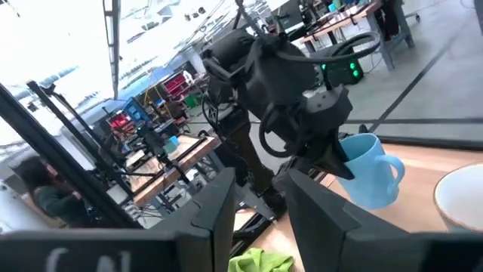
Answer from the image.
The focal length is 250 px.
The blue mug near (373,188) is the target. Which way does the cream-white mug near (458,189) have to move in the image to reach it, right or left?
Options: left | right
left
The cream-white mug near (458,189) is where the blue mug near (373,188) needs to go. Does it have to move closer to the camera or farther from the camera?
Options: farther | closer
closer
